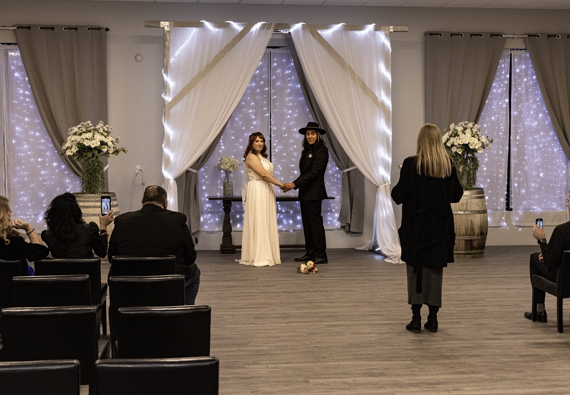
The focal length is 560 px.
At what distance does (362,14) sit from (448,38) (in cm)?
125

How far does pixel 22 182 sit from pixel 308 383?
5793 millimetres

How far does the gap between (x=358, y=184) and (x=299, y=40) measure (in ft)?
6.93

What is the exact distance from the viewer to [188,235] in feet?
11.6

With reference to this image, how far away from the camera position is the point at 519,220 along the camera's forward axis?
8.31 m

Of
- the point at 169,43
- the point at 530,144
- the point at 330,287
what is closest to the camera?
the point at 330,287

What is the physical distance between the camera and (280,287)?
17.5 feet

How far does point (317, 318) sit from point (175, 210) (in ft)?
11.0

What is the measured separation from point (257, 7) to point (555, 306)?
526 cm

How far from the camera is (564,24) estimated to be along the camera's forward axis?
8212 millimetres

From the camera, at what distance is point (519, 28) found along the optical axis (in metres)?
8.13

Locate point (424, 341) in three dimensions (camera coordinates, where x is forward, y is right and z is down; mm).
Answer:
(3695, 924, 954)

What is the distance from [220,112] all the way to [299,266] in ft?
7.03

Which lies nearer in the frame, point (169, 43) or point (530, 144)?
point (169, 43)

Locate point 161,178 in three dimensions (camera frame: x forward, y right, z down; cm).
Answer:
(759, -168, -26)

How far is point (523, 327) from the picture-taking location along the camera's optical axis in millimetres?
4036

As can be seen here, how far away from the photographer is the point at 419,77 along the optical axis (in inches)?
314

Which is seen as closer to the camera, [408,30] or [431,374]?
[431,374]

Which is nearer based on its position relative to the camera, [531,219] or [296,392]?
[296,392]

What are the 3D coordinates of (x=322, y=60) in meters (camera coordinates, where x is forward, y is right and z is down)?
(7.12, 0.48, -1.75)

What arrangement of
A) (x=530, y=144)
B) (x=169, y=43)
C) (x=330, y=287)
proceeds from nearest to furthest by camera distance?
(x=330, y=287) → (x=169, y=43) → (x=530, y=144)

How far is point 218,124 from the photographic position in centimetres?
696

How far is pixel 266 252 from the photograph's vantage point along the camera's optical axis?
6555mm
